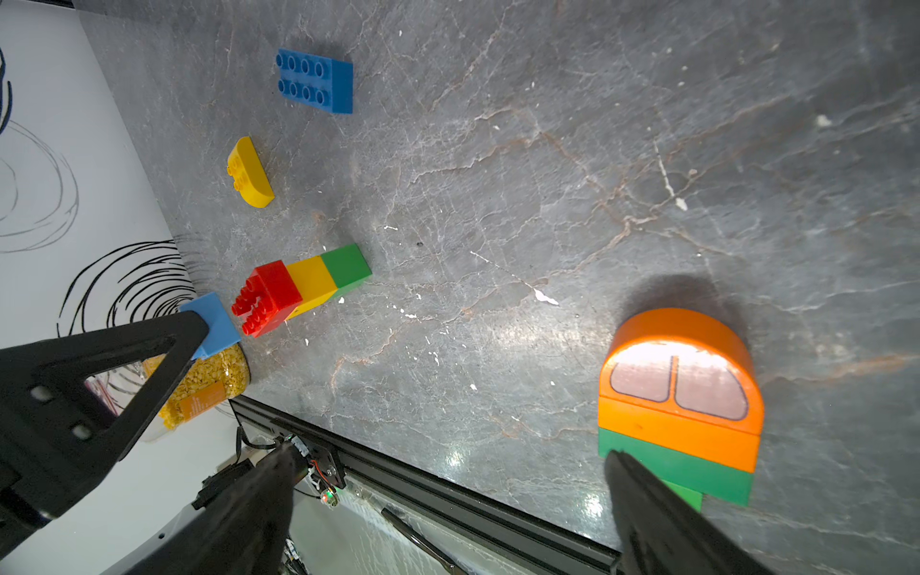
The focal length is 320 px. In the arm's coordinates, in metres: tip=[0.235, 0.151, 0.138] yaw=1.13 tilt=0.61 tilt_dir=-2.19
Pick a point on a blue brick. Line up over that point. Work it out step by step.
Blue brick: at (317, 78)
Going straight down, the gripper lands at: (577, 308)
Offset right in the image ≈ -0.193 m
Offset up in the image ≈ 0.131 m
Image right, in the arm's axes = (cos(yaw), sin(yaw)) = (cos(1.13), sin(1.13)) = (0.427, 0.904)
Image up, in the arm's axes = (-sin(yaw), cos(yaw)) = (-0.904, 0.427)
Move = offset right × image right + offset up × image up = -0.193 × (0.427, 0.904) + 0.131 × (-0.904, 0.427) = (-0.201, -0.119) m
Goal = tip + move = (0.235, 0.151) + (-0.201, -0.119) = (0.034, 0.032) m
Distance to move = √((-0.201)² + (-0.119)²) = 0.234 m
Lined up to begin with (within 0.02 m)? 0.234 ≥ 0.02, so no
